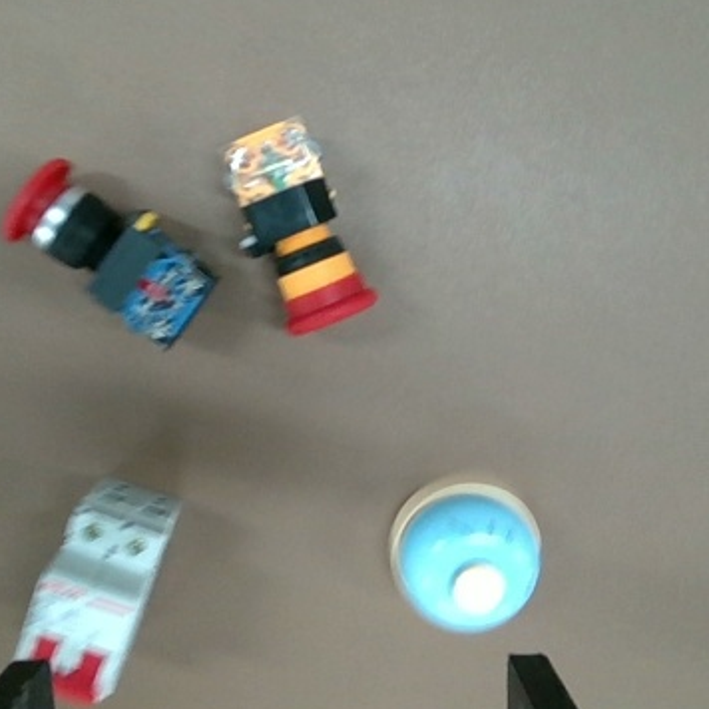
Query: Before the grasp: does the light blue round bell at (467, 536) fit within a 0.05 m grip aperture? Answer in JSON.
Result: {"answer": false}
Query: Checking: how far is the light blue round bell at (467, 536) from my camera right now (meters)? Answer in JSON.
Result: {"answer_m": 0.309}
